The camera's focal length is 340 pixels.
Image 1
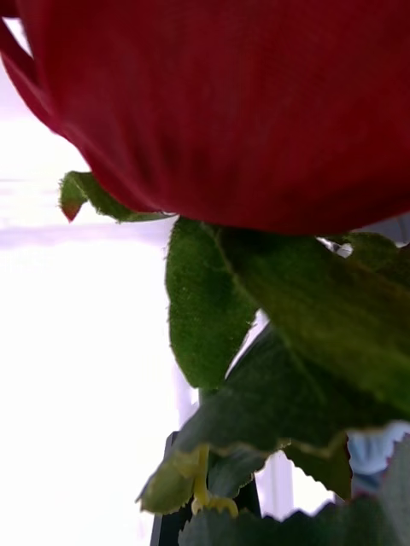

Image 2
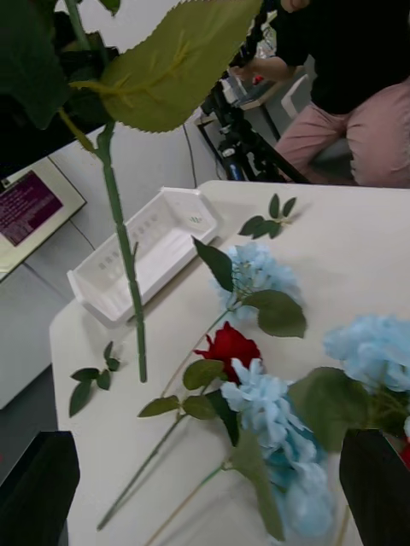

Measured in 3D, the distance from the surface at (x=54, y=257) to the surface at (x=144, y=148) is 41.2 inches.
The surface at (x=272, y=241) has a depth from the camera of 26.4 inches.
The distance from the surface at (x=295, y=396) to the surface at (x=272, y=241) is 14.8 inches.
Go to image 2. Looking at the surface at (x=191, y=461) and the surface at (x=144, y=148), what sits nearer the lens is the surface at (x=191, y=461).
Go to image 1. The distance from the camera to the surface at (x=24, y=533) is 9.6 inches.
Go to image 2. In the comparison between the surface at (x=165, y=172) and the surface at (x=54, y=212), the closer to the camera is the surface at (x=54, y=212).
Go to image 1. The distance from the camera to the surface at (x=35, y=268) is 9.3 inches.
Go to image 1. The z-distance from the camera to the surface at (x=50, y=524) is 9.9 inches.
